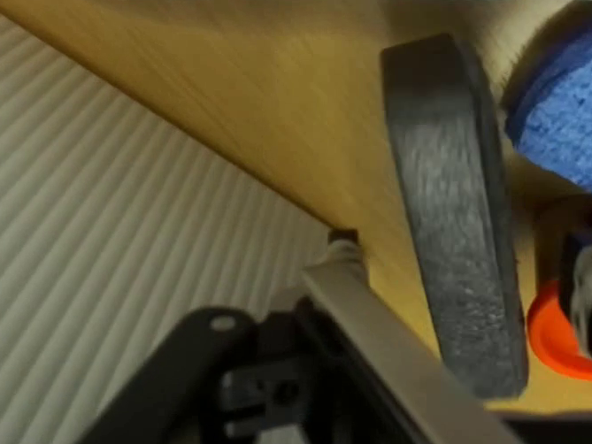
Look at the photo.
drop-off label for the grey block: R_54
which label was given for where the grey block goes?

it's R_54

Say the depth of the block at column 448, row 192. (in m)

Close to 0.169m.

In the real world, how wide is the block at column 448, row 192? (in m)

About 0.028m.

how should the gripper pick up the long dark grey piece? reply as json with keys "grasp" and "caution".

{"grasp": "close the jaws across its narrow sides, near the middle", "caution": "avoid bumping the things just to its right"}

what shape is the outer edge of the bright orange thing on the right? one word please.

round

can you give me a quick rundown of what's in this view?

a long dark grey block lies on a yellowish wood-look surface, with a textured blue object and something bright orange at the right edge. a pale ribbed surface fills the left side. parts of the gripper show at the bottom, and the picture is a bit blurry.

How long does the block at column 448, row 192 measure from end to end? (in m)

Somewhere around 0.110m.

